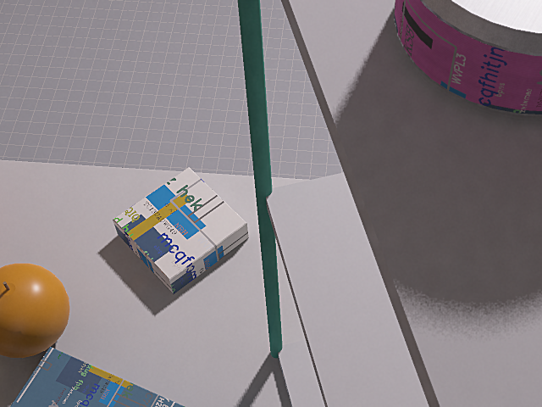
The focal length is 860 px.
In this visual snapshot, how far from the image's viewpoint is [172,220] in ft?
2.563

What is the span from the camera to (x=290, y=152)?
170.2cm

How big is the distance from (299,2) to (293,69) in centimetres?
154.1

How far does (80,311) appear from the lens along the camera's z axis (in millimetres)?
763

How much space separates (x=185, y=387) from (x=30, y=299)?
0.473ft

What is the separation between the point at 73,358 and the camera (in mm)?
665

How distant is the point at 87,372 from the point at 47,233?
19.5cm

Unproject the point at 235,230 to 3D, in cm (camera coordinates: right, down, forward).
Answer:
(-3.1, 2.4, 77.3)

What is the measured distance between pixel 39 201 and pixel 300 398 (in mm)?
321

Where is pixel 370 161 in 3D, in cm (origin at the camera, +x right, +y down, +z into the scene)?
(3.0, -1.3, 26.1)

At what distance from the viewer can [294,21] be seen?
30.1 centimetres

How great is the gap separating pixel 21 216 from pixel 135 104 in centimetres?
98.8

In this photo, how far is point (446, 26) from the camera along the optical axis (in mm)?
251

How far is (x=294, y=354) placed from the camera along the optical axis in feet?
2.362

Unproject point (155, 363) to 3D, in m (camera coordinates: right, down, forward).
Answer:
(-0.098, 0.135, 0.733)

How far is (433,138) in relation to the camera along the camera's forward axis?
26.5 centimetres

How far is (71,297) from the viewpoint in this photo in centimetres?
77.2
